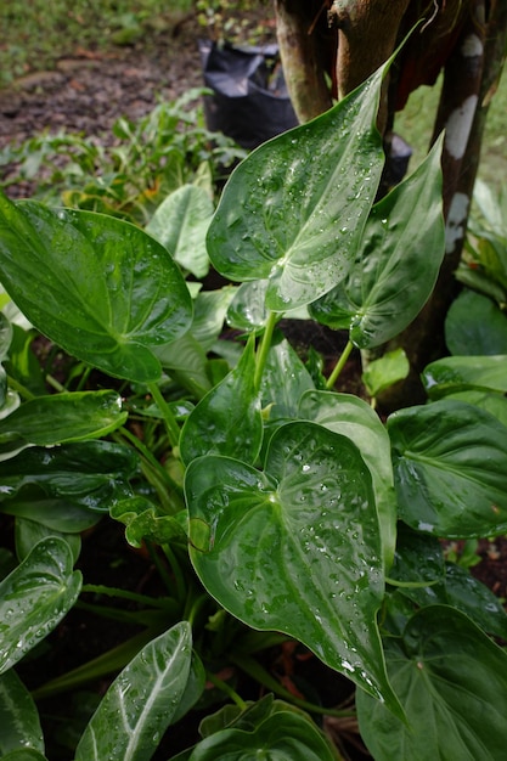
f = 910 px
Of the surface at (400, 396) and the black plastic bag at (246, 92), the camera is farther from the black plastic bag at (246, 92).
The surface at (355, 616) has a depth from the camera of 1027 millimetres.
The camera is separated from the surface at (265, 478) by 1149 millimetres.
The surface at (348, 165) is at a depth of 1175 millimetres.
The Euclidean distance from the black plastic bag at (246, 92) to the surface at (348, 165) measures 1189 millimetres.
